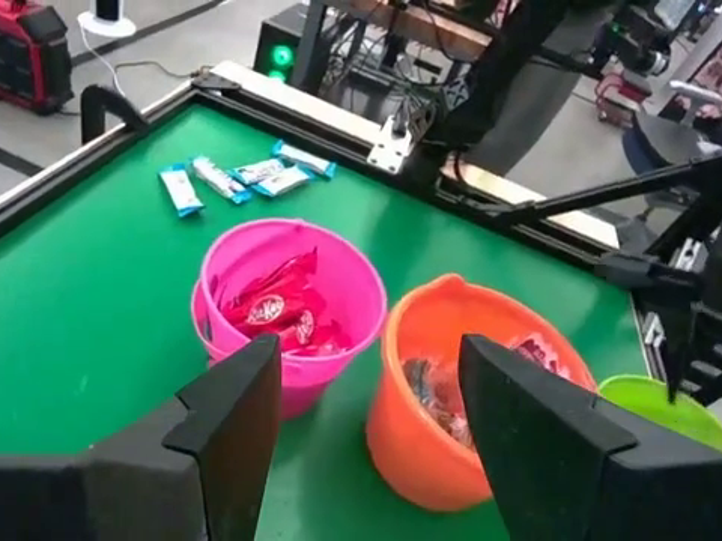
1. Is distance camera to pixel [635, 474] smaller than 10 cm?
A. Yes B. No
A
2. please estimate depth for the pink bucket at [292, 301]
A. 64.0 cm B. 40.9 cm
B
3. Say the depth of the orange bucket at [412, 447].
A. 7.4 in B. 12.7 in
B
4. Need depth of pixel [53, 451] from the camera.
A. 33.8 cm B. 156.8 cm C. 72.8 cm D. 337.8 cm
A
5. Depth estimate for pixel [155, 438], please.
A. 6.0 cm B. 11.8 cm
A
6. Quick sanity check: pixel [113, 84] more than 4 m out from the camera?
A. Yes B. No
B
